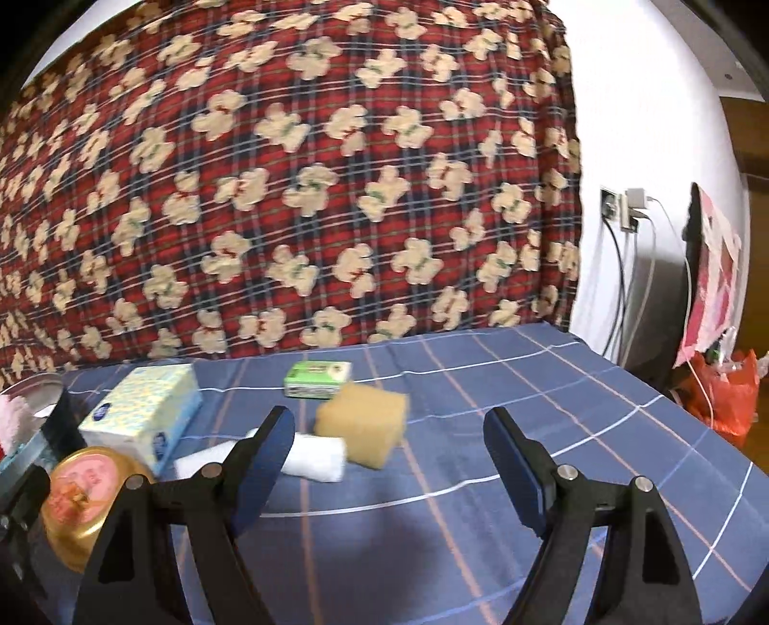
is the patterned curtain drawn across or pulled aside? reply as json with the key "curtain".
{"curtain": "drawn across"}
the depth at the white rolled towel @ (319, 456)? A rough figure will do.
0.20 metres
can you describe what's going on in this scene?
a black two-fingered gripper is held over a table with a blue checked cloth, with a few small items grouped toward the left and middle. behind the table hangs a dark red plaid curtain with cream flowers. off to the right there's a white wall with plugged-in cables and some things beside the table.
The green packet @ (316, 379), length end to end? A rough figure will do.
0.08 metres
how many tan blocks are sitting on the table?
there's one tan block on the table.
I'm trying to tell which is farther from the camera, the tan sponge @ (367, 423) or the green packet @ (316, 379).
the green packet
